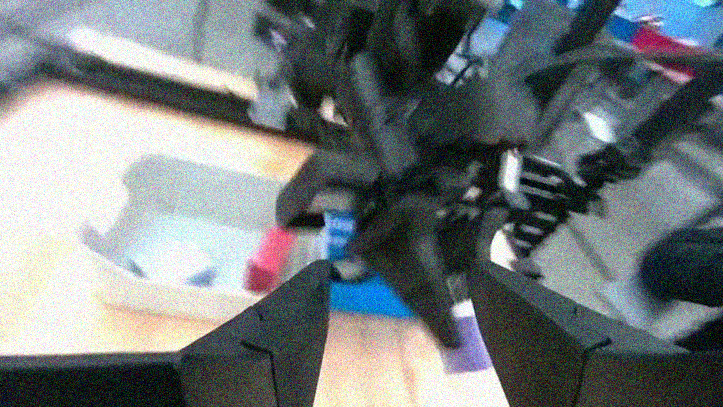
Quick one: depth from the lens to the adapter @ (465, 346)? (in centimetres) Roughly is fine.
19
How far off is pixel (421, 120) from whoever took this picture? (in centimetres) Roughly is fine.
22
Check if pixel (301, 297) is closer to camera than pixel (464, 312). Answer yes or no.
Yes.
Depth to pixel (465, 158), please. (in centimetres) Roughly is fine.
22
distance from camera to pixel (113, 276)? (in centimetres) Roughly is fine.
28
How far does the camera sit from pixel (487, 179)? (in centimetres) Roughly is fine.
69
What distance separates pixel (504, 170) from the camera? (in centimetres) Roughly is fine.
65
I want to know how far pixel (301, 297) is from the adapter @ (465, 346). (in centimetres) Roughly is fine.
14
